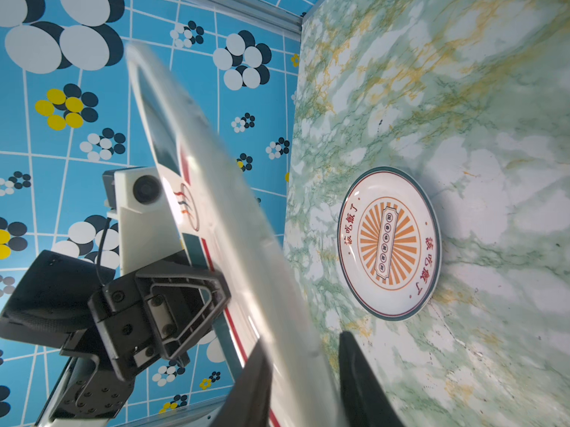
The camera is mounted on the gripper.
The z-distance from the camera to point (84, 68) is 0.503 metres.
Looking through the camera, point (559, 57) is about 0.170 metres away.
Of the two, point (503, 371) and point (368, 371), the farther is point (503, 371).
The actual distance between point (368, 371) and point (349, 321) is close to 0.327 metres.
Judging by eye, point (222, 312) is 0.164 metres from the camera.
